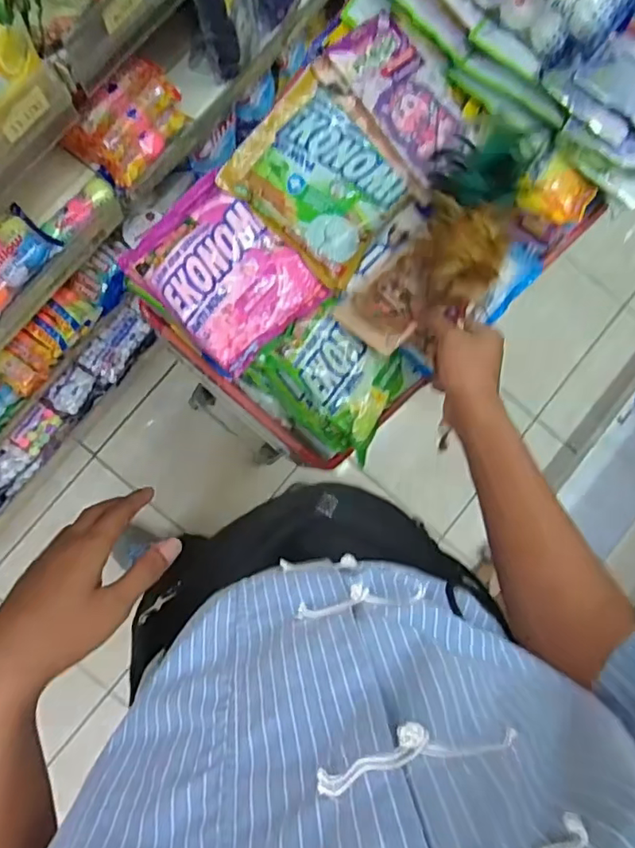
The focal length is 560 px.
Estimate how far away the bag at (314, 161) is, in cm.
59.6
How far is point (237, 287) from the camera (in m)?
0.58
